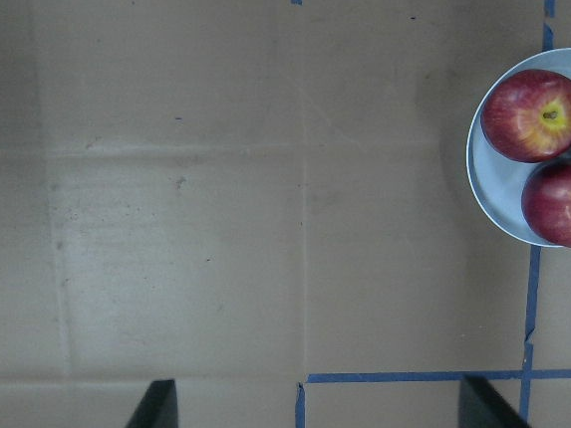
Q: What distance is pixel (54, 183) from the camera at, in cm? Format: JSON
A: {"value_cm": 45.1}
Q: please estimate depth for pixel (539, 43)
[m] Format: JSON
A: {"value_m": 0.434}
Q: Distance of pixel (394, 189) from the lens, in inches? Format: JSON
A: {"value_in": 17.8}
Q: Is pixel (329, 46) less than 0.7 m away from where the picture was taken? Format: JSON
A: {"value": true}
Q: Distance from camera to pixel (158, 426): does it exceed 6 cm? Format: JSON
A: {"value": true}
